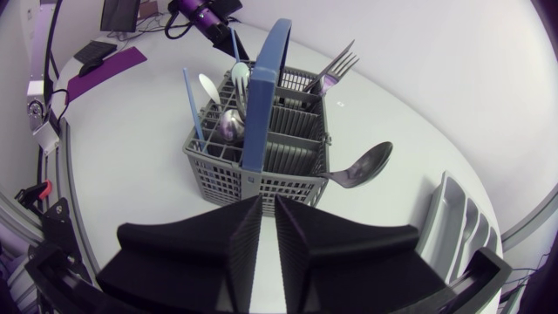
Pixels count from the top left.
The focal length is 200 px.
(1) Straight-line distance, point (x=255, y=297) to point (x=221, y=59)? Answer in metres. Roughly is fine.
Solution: It's about 0.62 metres.
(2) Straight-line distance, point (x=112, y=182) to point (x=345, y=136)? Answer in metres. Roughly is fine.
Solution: It's about 0.47 metres.
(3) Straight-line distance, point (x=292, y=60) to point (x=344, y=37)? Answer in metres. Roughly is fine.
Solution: It's about 0.23 metres.
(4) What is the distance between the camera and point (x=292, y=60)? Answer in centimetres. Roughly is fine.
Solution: About 63 centimetres from the camera.
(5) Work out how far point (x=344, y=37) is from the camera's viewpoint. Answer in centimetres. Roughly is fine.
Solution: Approximately 62 centimetres.
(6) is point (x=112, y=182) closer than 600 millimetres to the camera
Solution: yes
